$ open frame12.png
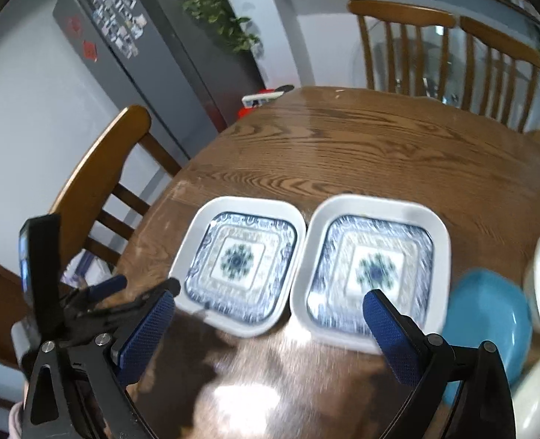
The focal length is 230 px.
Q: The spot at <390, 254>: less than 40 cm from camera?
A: Yes
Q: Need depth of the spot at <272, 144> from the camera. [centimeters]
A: 35.8
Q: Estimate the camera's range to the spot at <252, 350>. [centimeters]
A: 20.8
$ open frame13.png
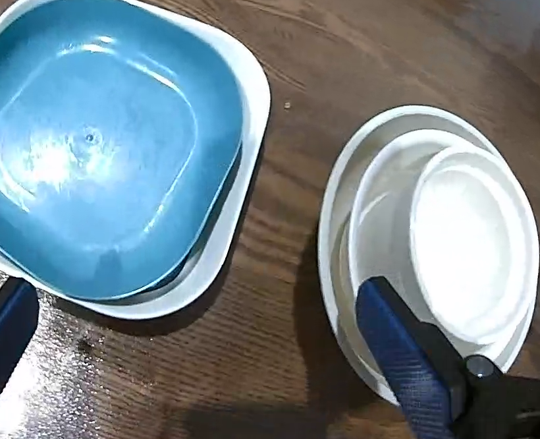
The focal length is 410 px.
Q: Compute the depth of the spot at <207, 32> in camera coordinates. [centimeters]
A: 18.9
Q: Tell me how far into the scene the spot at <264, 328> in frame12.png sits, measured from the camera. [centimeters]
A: 21.0
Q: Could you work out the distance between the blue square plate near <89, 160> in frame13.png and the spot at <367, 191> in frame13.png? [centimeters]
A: 12.2
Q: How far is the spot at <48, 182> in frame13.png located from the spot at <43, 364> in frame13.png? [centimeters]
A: 8.4
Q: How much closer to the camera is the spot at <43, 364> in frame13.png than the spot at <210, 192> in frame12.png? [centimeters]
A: 19.0
